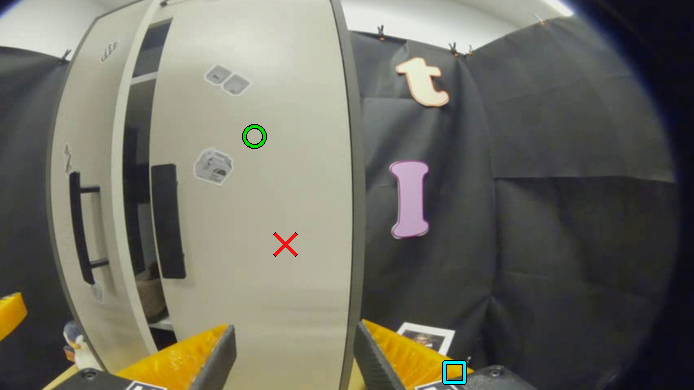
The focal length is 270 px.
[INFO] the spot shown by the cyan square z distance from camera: 7.9cm
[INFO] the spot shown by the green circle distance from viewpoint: 28.4cm
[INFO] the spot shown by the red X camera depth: 29.8cm
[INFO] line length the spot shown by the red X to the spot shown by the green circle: 15.1cm
